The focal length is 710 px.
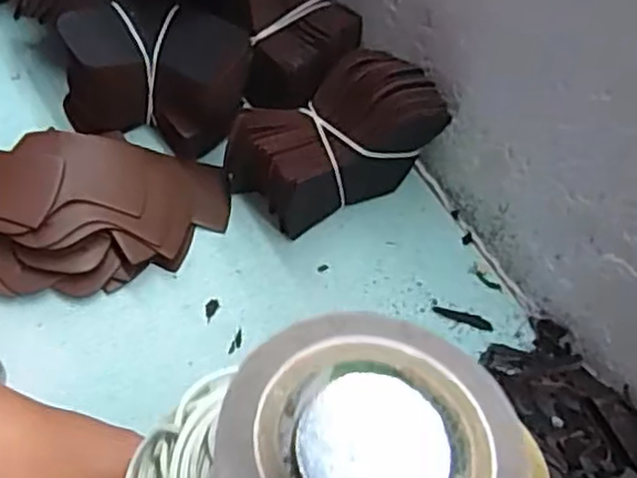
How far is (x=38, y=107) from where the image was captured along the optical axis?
0.634 metres

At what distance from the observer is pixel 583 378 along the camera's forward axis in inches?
20.69

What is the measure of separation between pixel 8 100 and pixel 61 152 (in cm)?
12.1

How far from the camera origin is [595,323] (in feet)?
1.698

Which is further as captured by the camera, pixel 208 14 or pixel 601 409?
pixel 208 14

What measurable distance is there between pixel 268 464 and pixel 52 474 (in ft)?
0.557

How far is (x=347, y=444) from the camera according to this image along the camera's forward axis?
0.103 meters

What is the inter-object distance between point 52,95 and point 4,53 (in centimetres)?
7.4

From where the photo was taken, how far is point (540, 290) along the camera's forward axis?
554 mm

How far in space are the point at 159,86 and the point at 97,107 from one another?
0.281 feet

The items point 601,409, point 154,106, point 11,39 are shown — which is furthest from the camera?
point 11,39

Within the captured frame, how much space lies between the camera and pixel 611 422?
1.640 ft

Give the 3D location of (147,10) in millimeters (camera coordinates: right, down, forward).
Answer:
(-144, -188, 612)

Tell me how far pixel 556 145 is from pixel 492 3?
0.380 feet

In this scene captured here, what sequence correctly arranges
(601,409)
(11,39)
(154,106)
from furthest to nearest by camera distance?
(11,39)
(154,106)
(601,409)

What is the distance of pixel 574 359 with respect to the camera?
0.532 metres

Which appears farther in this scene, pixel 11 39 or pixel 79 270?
pixel 11 39

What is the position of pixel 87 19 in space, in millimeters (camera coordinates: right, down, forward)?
(-183, -170, 572)

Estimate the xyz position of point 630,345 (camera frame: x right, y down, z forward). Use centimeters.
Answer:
(21.1, 7.5, 49.6)

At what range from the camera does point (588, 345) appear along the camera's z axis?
0.528m

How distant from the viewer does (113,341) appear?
51.8cm

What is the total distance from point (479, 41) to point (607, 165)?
0.146m
